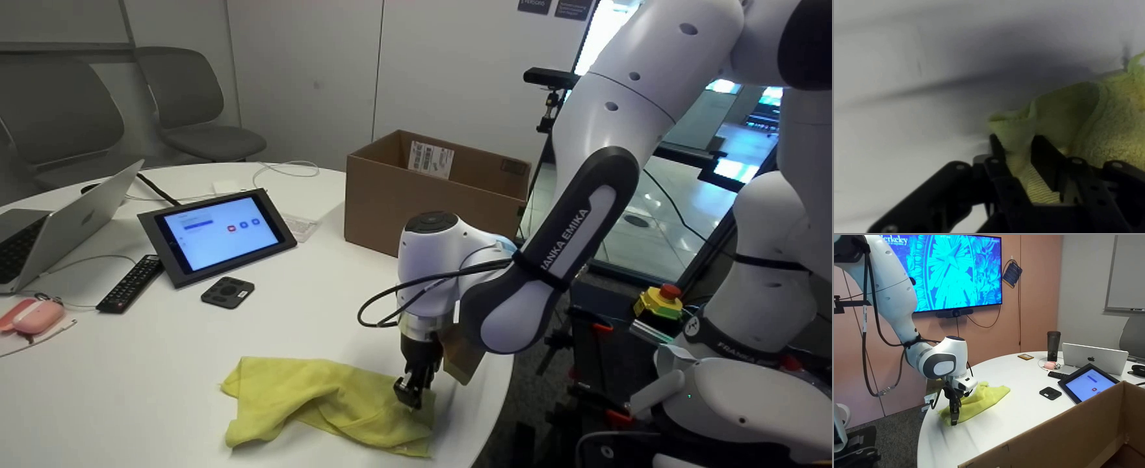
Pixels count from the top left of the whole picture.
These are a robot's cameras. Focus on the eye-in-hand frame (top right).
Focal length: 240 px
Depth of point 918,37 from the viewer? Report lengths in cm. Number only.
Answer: 15.3
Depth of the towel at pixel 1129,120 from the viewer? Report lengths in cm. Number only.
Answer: 16.1
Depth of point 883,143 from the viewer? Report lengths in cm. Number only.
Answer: 16.6
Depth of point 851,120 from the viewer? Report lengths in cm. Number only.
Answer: 16.1
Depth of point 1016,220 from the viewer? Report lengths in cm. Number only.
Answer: 7.7
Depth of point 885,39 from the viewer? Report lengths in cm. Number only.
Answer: 15.1
